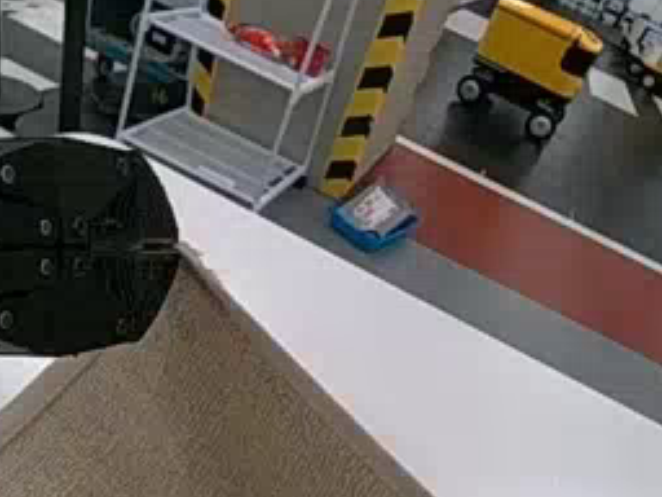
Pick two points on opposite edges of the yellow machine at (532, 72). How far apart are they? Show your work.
True span ~ 71.1 cm
Edge pixels: (480, 44), (575, 95)
Span in the image = sqrt((575 - 480)**2 + (95 - 44)**2) = 108 px
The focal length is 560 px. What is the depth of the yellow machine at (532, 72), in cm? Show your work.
Depth = focal length * true span / span in the image = 560 * 71.1 / 108 = 368.7 cm
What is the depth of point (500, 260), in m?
2.279
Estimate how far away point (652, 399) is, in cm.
186.7
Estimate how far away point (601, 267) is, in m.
2.558
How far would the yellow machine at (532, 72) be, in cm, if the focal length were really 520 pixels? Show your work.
Depth = focal length * true span / span in the image = 520 * 71.1 / 108 = 342.3 cm
